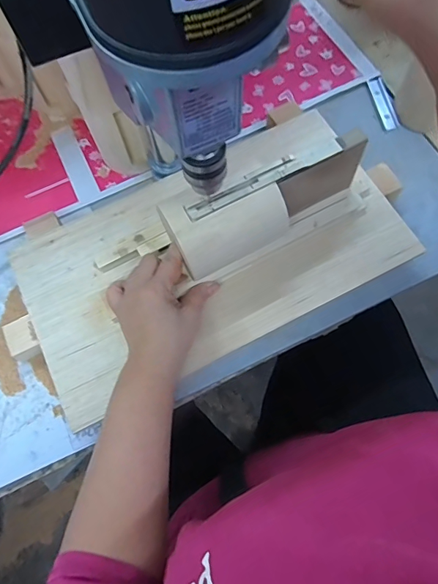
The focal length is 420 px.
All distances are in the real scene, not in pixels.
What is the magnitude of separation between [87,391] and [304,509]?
24.8cm

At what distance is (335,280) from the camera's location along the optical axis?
0.42 metres

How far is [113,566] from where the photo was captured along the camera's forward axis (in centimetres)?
26.9

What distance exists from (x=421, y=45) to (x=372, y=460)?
0.683 ft

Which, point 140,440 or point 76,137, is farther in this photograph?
point 76,137

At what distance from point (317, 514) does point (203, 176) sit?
0.22 m

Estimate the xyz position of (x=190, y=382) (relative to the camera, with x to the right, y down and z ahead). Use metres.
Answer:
(-0.029, 0.092, 0.423)

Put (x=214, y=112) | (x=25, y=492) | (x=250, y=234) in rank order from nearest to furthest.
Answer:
(x=214, y=112), (x=250, y=234), (x=25, y=492)

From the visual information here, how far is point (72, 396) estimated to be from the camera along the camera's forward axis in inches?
15.45

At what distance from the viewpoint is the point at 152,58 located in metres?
0.17

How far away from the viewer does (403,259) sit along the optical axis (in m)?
0.43

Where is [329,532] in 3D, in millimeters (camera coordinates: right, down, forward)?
(52, 113, 197)

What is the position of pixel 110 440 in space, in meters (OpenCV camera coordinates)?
(-0.085, 0.116, 0.322)

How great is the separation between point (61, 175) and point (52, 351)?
23.5 cm

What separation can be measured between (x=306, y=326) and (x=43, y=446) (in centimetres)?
29.2

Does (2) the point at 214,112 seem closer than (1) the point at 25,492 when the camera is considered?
Yes

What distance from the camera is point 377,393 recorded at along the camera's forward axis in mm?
560

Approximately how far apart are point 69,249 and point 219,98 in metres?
0.27

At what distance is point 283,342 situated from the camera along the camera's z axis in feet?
1.43

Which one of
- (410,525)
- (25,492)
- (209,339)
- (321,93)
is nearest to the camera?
(410,525)

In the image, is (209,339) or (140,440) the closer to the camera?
(140,440)

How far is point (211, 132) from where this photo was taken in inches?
9.94

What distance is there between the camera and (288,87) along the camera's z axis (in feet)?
1.79
